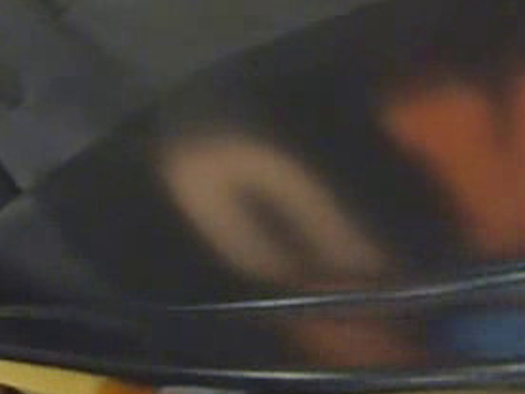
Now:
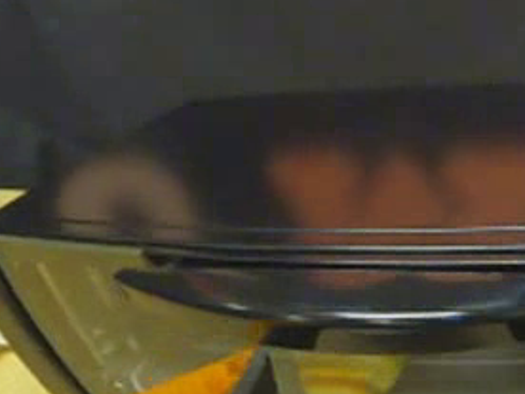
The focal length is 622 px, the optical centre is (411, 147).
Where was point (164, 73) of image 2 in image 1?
[227, 55]
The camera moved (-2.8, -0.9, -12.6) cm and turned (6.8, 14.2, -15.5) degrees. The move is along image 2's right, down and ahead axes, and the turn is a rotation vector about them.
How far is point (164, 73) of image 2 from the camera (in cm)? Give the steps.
Same point in image 1: (227, 55)
Lens distortion: too large to triangulate
Depth by eye ≈ 78.9 cm
